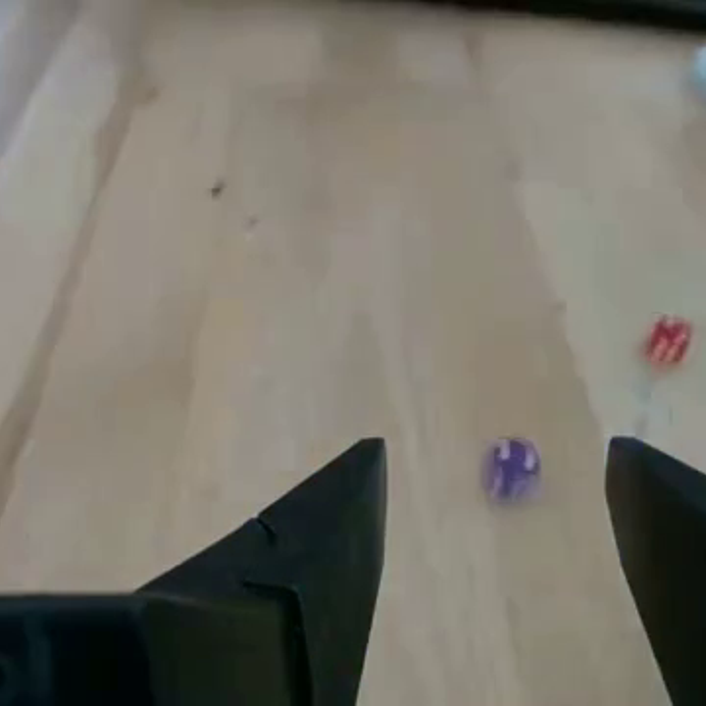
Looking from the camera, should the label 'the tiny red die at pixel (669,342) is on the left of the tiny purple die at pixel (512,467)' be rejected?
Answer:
yes
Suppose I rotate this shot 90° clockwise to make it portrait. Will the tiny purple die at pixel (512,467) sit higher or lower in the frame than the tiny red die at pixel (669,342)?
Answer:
higher
